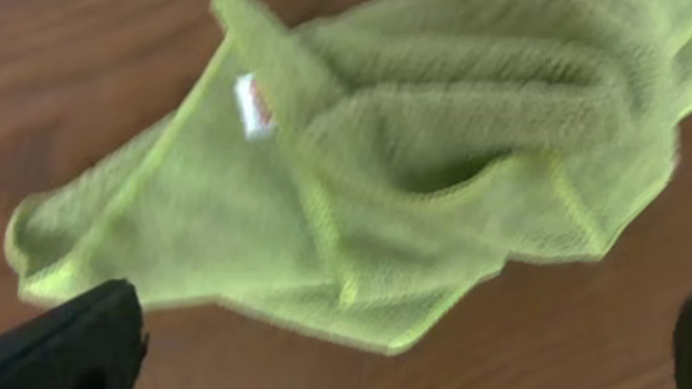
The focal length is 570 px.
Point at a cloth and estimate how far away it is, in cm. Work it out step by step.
Location: (473, 103)
Endpoints: (18, 210), (678, 120)
Size in the image = √((678 - 18)² + (210 - 120)²) = 666 px
Real size ≈ 22.9 cm
Depth = focal length · real size / size in the image = 570 · 22.9 / 666 = 19.6 cm
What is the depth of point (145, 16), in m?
0.23
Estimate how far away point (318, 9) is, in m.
0.24
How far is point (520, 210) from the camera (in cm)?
18.7
